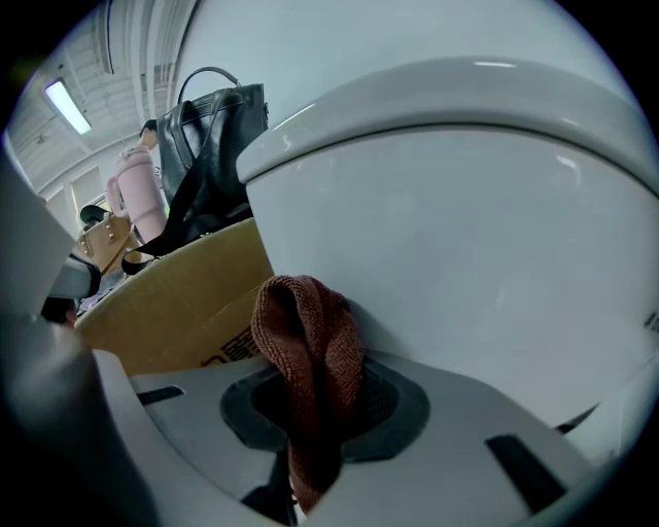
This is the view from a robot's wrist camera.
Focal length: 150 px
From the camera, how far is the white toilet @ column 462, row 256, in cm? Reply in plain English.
The range from the camera to the white toilet @ column 462, row 256 is 4.4 centimetres.

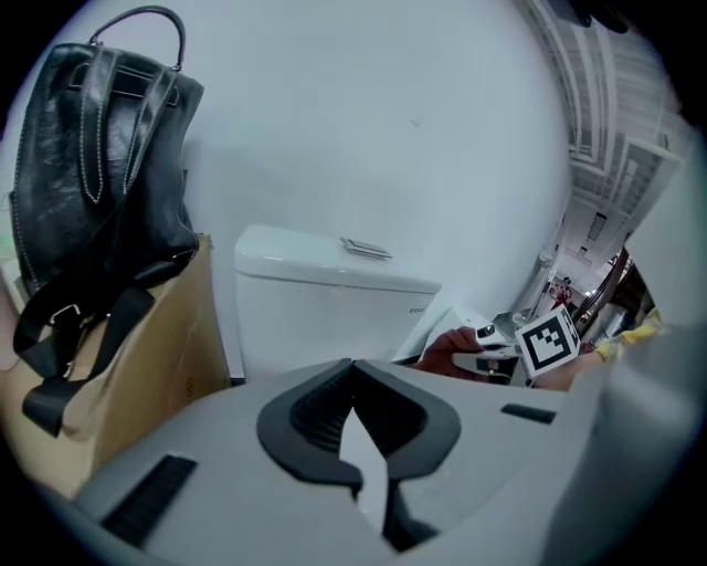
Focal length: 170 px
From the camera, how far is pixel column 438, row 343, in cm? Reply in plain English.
The range from the camera to pixel column 438, row 343 is 26.9 centimetres.

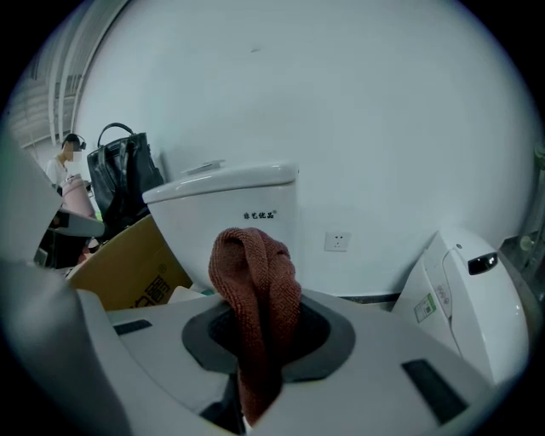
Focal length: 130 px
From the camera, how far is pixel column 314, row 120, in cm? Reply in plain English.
The range from the camera to pixel column 314, row 120 is 26.2 centimetres.

